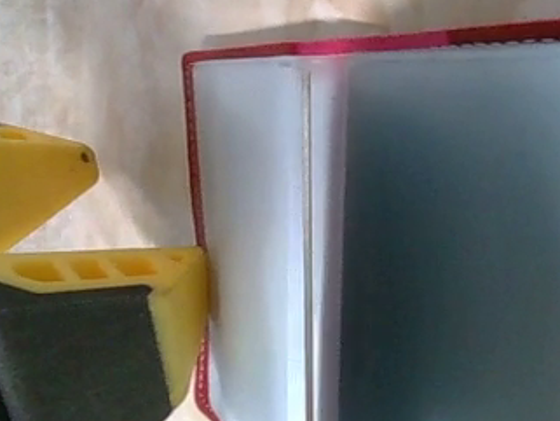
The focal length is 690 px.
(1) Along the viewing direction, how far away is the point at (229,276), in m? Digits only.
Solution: 0.171
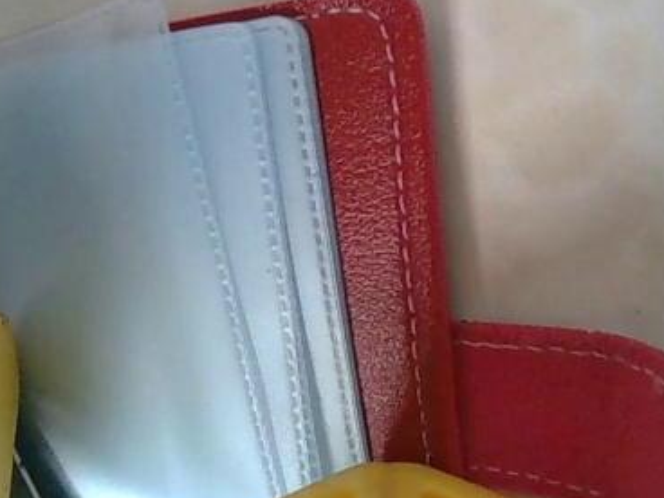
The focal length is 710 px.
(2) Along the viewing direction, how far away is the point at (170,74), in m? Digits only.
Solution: 0.092
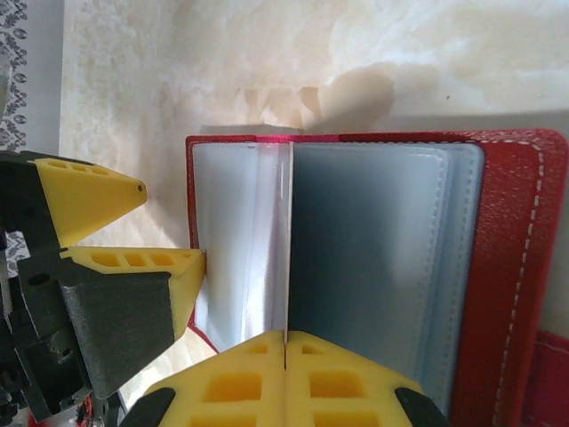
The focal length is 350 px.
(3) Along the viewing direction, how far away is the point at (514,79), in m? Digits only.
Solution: 0.077
